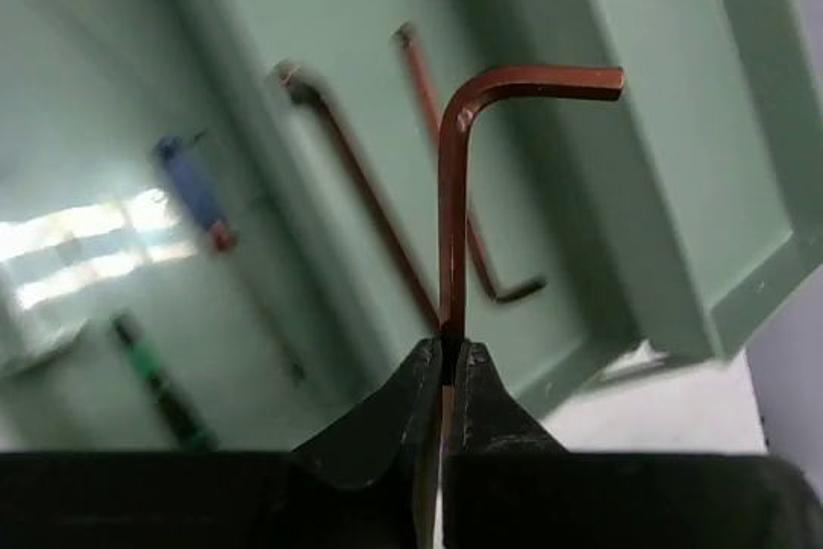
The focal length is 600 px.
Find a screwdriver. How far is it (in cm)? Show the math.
Location: (190, 184)
Opposite edges: (162, 140), (305, 372)
Span in the image = √((305 − 162)² + (372 − 140)²) = 273 px
Physical span ≈ 17.0 cm
Distance = focal length × physical span / span in the image = 600 × 17.0 / 273 = 37.4 cm
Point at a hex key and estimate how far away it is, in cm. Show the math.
Location: (308, 93)
Opposite edges: (290, 64), (433, 299)
Span in the image = √((433 − 290)² + (299 − 64)²) = 275 px
Physical span ≈ 13.3 cm
Distance = focal length × physical span / span in the image = 600 × 13.3 / 275 = 29.0 cm
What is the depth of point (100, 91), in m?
0.34
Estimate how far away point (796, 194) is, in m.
0.39
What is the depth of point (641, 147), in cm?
27.8
